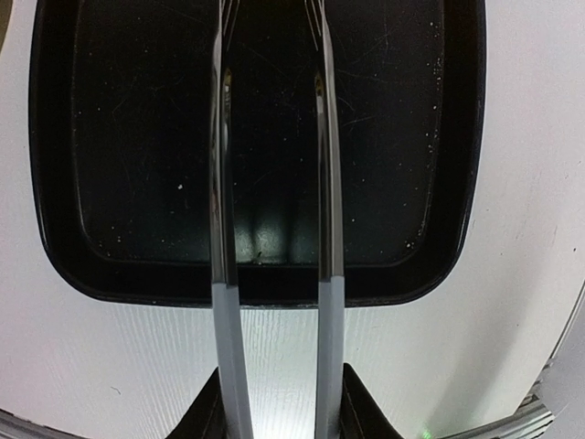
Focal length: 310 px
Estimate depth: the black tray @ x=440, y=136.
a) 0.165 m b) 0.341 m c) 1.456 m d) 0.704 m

a

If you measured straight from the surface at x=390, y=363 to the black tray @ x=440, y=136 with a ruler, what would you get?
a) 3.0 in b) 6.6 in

b

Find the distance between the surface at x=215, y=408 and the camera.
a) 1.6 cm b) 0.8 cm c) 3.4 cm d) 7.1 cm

d

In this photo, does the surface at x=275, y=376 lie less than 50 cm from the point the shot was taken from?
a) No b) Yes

b

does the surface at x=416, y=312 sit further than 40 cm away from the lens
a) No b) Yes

a

